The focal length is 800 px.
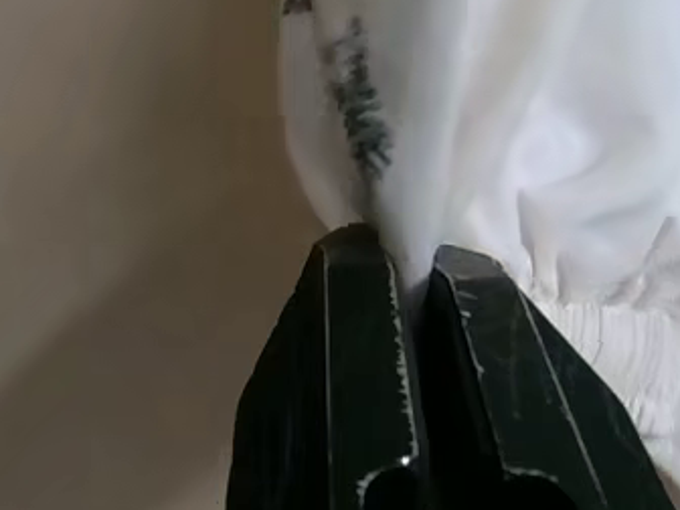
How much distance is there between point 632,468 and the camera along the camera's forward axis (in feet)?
0.205

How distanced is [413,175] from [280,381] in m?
0.024

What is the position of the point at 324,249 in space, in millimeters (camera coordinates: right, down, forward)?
(-1, -1, 77)

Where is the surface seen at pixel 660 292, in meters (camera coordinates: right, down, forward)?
(0.054, 0.006, 0.136)

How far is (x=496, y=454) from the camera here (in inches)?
2.44

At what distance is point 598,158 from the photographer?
0.362 feet

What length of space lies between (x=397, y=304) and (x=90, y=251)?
0.177 feet

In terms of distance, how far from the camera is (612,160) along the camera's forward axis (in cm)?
11.1

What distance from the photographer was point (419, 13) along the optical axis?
77 mm

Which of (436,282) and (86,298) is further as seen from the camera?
(86,298)

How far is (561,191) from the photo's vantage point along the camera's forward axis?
10.9cm

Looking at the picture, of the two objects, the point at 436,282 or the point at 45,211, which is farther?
the point at 45,211

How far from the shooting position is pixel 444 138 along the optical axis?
8.0 cm

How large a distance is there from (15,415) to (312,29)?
0.068 metres

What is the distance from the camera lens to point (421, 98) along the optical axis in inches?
3.08

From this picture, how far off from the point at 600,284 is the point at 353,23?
66mm

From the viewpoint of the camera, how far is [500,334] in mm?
71

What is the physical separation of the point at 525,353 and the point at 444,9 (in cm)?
3.4

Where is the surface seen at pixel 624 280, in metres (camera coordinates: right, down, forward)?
(0.045, 0.004, 0.127)

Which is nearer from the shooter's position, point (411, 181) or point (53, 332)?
point (411, 181)
